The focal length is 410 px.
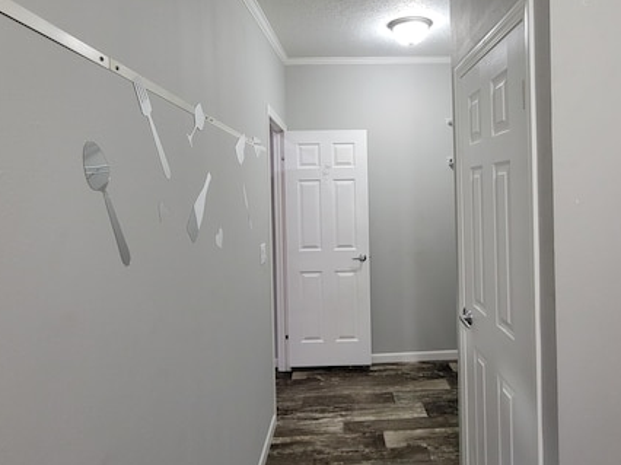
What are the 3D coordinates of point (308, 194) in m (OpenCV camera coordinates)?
(0.00, -0.33, 3.38)

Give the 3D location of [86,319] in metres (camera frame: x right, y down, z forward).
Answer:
(-0.43, 0.16, 0.88)

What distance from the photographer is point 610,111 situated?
40.4 inches

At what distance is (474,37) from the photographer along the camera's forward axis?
5.23 feet

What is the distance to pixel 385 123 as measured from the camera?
3.35 metres

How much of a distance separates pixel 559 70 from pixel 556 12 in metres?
0.16

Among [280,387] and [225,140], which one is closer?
[225,140]

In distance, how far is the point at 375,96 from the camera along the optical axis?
3322 millimetres

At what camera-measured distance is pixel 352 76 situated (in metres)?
3.31

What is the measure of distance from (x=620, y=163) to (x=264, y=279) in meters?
1.89

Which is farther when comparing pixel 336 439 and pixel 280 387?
pixel 280 387

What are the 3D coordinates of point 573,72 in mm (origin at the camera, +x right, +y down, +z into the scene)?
(741, -451, 1022)

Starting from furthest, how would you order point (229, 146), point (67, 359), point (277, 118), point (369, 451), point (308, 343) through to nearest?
point (308, 343)
point (277, 118)
point (369, 451)
point (229, 146)
point (67, 359)

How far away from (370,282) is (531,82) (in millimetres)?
2561

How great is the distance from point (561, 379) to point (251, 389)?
1.50 m

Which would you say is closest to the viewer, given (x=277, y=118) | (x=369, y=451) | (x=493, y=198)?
(x=493, y=198)

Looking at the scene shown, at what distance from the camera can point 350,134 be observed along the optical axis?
10.7 feet

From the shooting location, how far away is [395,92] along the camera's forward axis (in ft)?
10.8

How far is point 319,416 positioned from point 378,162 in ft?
6.43

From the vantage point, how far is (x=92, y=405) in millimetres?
907

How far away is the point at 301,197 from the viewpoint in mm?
3386

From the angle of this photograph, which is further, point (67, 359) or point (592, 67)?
point (592, 67)

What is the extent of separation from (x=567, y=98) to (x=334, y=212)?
241 centimetres
